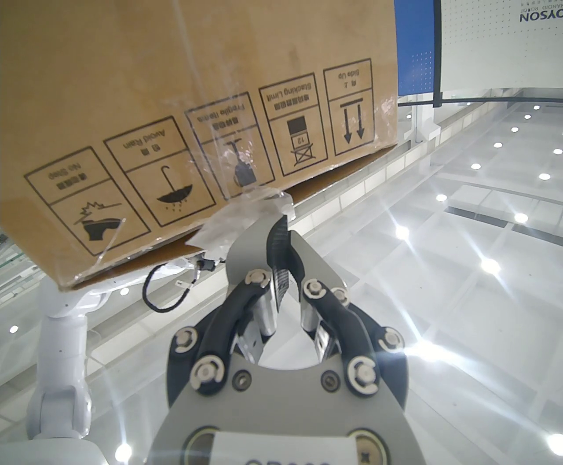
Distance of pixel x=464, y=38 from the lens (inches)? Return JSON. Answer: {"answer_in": 53.9}
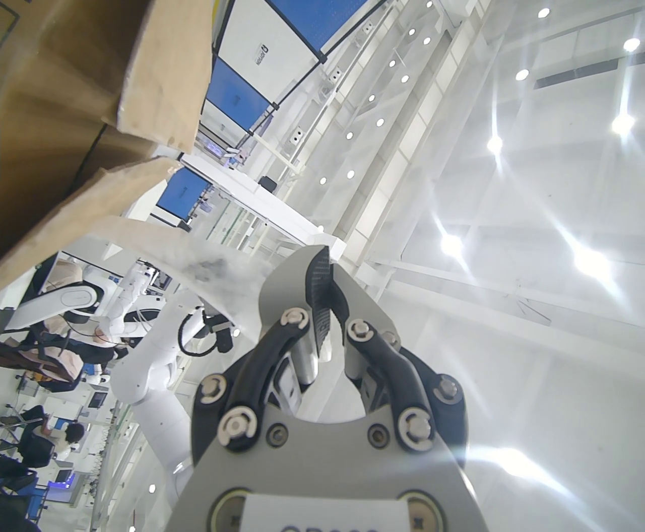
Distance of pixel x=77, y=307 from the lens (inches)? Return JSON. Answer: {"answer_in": 55.1}
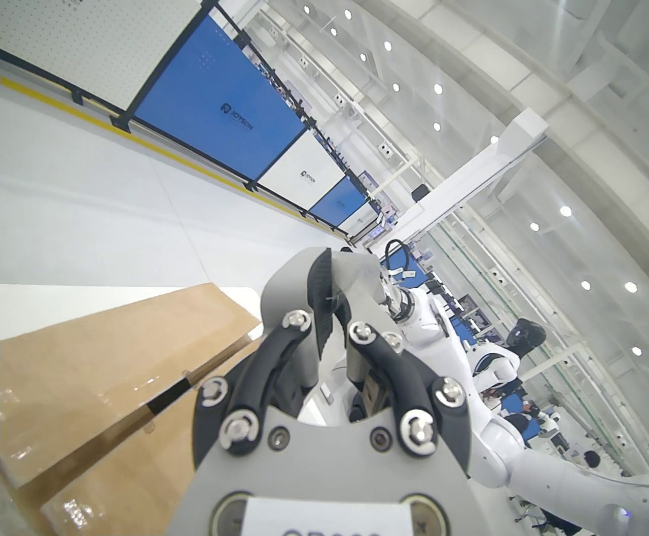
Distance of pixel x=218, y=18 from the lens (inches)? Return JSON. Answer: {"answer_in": 65.1}
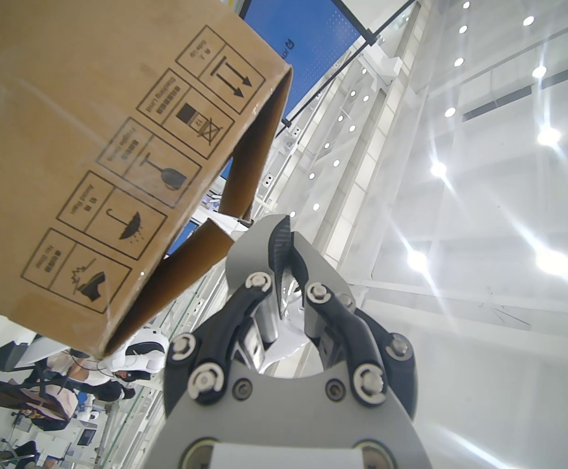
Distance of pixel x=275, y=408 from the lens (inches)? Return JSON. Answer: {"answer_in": 2.3}
